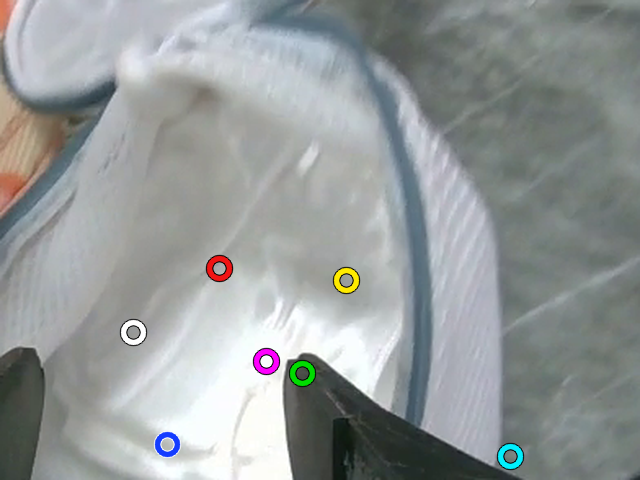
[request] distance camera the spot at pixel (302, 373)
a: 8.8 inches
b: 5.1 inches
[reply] b
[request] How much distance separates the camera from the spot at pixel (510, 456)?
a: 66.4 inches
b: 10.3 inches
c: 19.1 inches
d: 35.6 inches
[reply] b
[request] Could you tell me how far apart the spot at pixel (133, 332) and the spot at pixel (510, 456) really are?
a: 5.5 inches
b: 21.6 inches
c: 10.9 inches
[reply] a
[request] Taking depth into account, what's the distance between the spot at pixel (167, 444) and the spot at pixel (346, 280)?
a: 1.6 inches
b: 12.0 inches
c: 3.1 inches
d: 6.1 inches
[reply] c
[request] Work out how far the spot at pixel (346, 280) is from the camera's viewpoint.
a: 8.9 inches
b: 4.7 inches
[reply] a
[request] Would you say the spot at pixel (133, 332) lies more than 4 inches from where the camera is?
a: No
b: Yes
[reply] b
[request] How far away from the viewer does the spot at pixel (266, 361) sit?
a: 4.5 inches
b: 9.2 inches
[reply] b
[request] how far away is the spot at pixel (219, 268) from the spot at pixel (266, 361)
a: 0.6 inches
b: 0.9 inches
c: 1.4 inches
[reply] c
